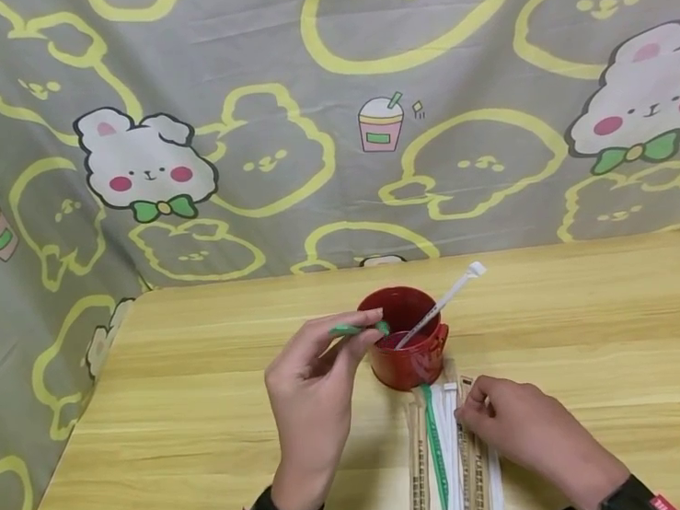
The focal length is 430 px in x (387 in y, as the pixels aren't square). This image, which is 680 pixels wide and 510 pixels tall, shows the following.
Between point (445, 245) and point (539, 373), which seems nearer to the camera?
point (539, 373)

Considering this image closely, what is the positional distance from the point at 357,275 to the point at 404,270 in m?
0.074

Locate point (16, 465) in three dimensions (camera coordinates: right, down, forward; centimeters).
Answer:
(-36.1, 26.0, 48.1)

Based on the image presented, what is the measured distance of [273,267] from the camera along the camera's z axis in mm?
704

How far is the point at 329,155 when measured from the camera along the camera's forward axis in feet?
1.832

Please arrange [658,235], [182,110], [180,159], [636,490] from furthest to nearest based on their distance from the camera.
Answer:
[658,235], [180,159], [182,110], [636,490]

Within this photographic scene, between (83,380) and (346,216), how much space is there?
45.2 cm

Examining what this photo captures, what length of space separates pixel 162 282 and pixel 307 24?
529 millimetres

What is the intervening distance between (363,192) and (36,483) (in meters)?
0.565

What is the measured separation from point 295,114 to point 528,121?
0.898 feet

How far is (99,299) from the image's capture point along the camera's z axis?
0.647 meters

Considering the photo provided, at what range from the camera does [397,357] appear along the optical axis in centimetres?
50.9

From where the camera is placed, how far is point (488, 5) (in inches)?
15.97

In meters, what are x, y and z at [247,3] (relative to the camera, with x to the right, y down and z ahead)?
(-0.091, -0.277, 0.415)

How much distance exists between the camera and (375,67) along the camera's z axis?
0.466 metres

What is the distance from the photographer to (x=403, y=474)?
469 mm

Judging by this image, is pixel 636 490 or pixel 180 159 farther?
pixel 180 159

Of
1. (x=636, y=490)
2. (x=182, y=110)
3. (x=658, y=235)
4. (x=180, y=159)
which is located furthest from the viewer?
(x=658, y=235)

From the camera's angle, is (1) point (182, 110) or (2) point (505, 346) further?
(2) point (505, 346)

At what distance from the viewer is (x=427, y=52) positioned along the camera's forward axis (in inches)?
17.60

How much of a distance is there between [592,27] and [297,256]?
18.86 inches

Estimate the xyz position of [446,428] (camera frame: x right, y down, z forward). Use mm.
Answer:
(117, 212, 493)

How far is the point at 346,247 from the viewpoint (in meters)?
0.669
